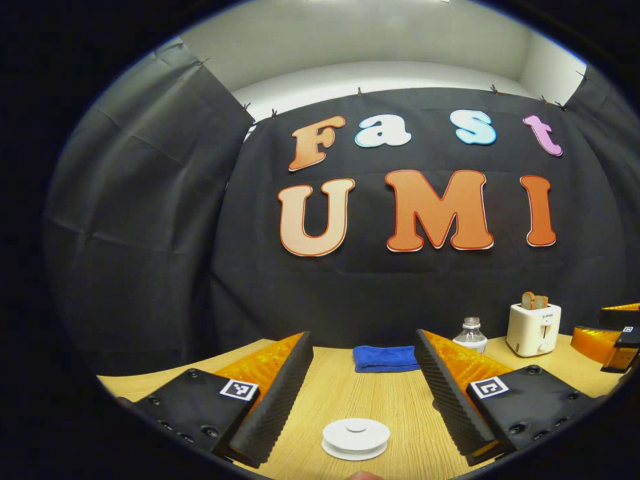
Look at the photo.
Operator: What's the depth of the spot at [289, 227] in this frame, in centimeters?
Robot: About 87.0 centimeters
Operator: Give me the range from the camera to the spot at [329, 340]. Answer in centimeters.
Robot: About 71.4 centimeters
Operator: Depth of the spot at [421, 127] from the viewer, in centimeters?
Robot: About 76.6 centimeters
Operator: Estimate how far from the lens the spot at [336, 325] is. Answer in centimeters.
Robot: About 71.4 centimeters
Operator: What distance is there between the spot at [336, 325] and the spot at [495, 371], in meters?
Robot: About 0.716 meters
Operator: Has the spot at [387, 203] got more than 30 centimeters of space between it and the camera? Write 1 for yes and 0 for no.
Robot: 1
